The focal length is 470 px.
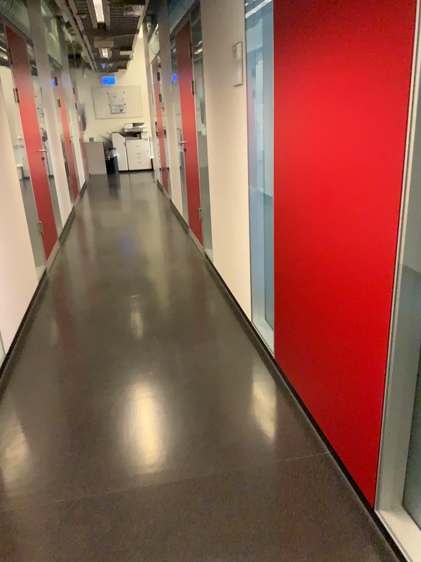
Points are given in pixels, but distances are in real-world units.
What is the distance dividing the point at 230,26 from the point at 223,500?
8.26 feet

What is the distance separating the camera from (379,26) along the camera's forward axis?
1231 mm

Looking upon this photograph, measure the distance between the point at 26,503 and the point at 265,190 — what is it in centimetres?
184

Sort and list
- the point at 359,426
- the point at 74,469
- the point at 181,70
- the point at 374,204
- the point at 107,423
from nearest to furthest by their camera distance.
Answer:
1. the point at 374,204
2. the point at 359,426
3. the point at 74,469
4. the point at 107,423
5. the point at 181,70

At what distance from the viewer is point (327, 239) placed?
1.72m

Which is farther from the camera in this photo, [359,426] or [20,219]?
[20,219]

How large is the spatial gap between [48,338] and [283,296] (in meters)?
1.68

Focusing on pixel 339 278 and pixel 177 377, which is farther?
pixel 177 377

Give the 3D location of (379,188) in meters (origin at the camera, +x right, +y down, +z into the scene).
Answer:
(0.48, -0.24, 1.31)

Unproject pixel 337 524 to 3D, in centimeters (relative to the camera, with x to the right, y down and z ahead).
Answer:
(45, 87, 162)

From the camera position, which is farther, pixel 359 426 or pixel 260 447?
pixel 260 447

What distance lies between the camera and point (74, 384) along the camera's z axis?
2.56 meters

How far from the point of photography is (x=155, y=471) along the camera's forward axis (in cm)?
191

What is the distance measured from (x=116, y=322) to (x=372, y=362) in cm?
217

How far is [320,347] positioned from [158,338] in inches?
54.7

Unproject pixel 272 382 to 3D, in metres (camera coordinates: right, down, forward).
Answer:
(0.33, 0.57, 2.47)

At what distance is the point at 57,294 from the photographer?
3.86 m

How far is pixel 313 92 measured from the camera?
1671mm

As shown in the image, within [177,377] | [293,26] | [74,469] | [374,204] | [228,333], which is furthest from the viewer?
[228,333]

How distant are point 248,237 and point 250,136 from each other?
0.58 meters

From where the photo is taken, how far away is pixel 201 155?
4227mm

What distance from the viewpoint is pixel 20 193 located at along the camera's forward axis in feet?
11.3

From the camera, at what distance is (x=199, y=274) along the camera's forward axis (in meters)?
4.20
